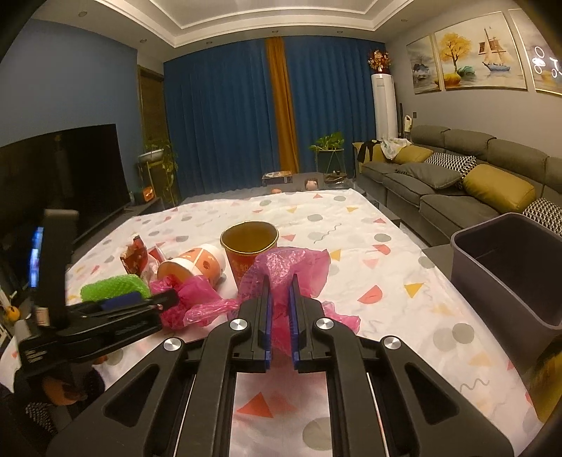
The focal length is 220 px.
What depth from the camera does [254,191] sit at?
311.7 centimetres

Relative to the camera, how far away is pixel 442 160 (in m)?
1.53

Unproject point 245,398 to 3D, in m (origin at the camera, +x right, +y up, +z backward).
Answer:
(-0.029, -0.142, -0.141)

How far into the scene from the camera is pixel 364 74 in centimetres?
258.2

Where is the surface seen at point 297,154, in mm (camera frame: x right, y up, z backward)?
(263, 1136, -3138)

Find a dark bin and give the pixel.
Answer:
[509,274]

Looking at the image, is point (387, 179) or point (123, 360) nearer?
point (123, 360)

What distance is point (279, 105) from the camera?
283.1 cm

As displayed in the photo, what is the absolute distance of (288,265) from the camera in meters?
0.13

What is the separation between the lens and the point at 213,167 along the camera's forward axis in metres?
3.17

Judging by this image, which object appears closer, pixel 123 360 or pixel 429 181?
pixel 123 360

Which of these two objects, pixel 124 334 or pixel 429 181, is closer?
pixel 124 334

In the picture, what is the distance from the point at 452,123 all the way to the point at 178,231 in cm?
275.0

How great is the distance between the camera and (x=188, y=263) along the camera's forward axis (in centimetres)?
22.6

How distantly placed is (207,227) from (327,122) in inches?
120.98

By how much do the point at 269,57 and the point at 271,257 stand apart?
3509 mm

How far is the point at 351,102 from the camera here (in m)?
2.80

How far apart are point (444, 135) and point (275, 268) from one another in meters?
2.56
